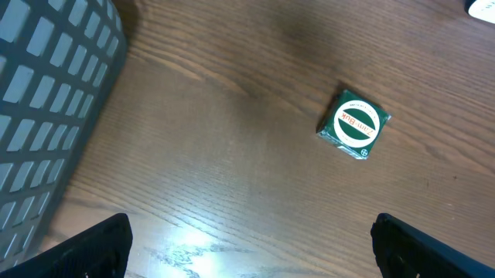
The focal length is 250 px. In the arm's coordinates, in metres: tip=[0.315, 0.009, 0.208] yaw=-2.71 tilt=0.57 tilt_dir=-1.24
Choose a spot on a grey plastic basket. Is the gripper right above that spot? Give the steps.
Grey plastic basket: at (64, 45)
Spot straight below the gripper: (237, 185)
Gap right in the picture ~ -0.142 m
Gap up in the picture ~ 0.117 m
Picture right, in the arm's axes = (cos(yaw), sin(yaw)) = (cos(-2.71), sin(-2.71)) = (-0.908, -0.418)
Picture up, in the arm's axes = (-sin(yaw), cos(yaw)) = (0.418, -0.908)
Move = gap right * picture right + gap up * picture up = -0.142 * (-0.908, -0.418) + 0.117 * (0.418, -0.908) = (0.178, -0.047) m
Goal = tip + move = (0.315, 0.009) + (0.178, -0.047) = (0.493, -0.038) m
Distance to move = sqrt(0.178**2 + (-0.047)**2) = 0.184 m
Lined up (within 0.02 m)? 0.184 >= 0.02, so no
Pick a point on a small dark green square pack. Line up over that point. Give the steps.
Small dark green square pack: at (356, 120)
Spot straight below the gripper: (237, 185)
Gap right in the picture ~ 0.141 m
Gap up in the picture ~ 0.079 m
Picture right, in the arm's axes = (cos(yaw), sin(yaw)) = (cos(-2.71), sin(-2.71)) = (-0.908, -0.418)
Picture up, in the arm's axes = (-sin(yaw), cos(yaw)) = (0.418, -0.908)
Move = gap right * picture right + gap up * picture up = 0.141 * (-0.908, -0.418) + 0.079 * (0.418, -0.908) = (-0.095, -0.131) m
Goal = tip + move = (0.315, 0.009) + (-0.095, -0.131) = (0.220, -0.122) m
Distance to move = sqrt((-0.095)**2 + (-0.131)**2) = 0.162 m
Already lined up (within 0.02 m)? 0.162 >= 0.02, so no
